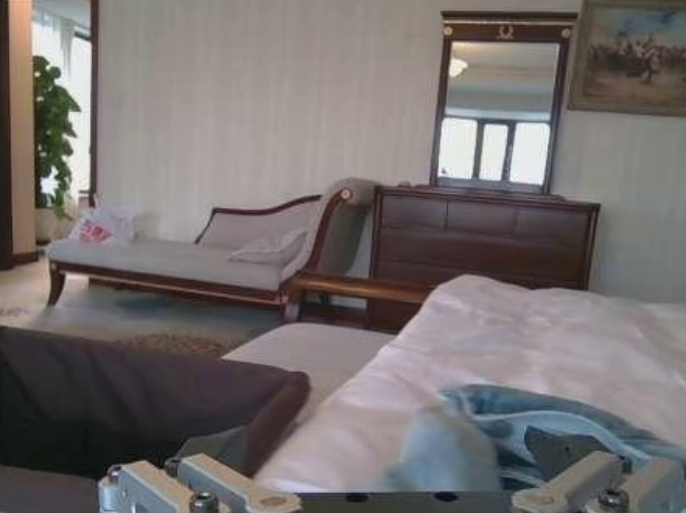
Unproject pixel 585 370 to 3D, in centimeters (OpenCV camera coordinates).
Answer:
(37.5, 17.7, 93.0)

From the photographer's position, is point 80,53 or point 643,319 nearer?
point 643,319

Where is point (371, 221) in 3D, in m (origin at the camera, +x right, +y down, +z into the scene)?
(0.162, -0.199, 3.591)

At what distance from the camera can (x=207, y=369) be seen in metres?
0.732

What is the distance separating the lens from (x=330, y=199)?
317.5 centimetres

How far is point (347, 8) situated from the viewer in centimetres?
377.9

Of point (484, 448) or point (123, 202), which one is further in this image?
point (123, 202)

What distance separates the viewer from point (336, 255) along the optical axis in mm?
3439

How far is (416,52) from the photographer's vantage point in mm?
3701

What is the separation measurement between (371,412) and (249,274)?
2.701 meters

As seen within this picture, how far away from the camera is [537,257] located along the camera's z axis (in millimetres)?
3178

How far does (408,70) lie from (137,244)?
75.28 inches

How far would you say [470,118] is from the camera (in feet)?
11.924

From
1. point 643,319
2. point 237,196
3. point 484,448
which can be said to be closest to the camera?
point 484,448

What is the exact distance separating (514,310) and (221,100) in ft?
10.072

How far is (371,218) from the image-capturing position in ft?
11.851

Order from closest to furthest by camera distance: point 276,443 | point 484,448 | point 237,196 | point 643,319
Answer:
point 484,448 → point 276,443 → point 643,319 → point 237,196

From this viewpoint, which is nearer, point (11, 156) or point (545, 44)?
point (545, 44)

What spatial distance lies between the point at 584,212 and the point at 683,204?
73.4cm

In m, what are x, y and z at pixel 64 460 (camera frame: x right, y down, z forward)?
(-0.347, 0.255, 0.752)

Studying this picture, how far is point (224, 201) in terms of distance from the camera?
408.4cm

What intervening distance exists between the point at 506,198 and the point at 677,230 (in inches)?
41.82

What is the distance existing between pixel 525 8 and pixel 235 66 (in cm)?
177.6
